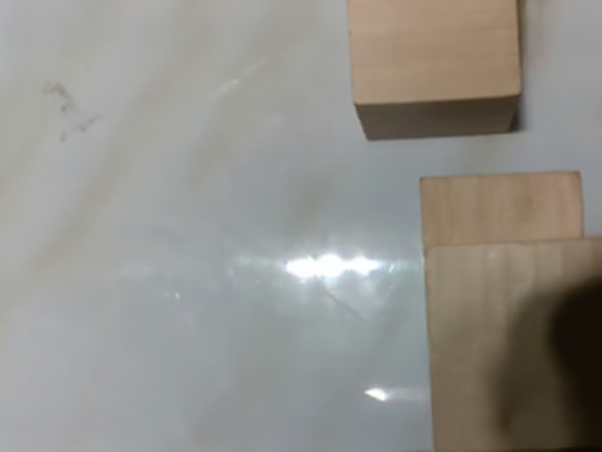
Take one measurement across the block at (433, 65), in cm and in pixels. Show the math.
True size ≈ 5.0 cm
Edges: (351, 65), (518, 65)
Size in the image = 518 − 351 = 167 px
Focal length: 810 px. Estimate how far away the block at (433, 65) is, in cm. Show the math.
Distance from the camera = focal length × true size ÷ size in the image = 810 × 5.0 ÷ 167 = 24.3 cm
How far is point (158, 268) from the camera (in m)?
0.29
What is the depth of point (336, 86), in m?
0.29
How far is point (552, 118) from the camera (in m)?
0.29
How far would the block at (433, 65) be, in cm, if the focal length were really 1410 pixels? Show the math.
Distance from the camera = focal length × true size ÷ size in the image = 1410 × 5.0 ÷ 167 = 42.2 cm
